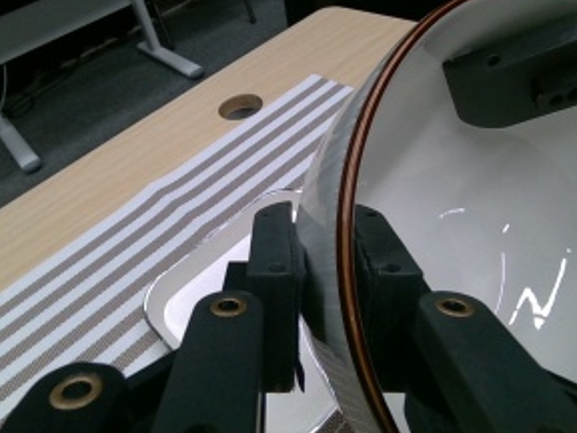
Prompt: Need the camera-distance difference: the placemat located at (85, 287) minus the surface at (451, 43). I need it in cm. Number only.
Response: 23.7

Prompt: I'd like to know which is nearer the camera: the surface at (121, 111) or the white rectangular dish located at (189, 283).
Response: white rectangular dish located at (189, 283)

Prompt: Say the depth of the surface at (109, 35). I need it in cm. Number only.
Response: 219.1

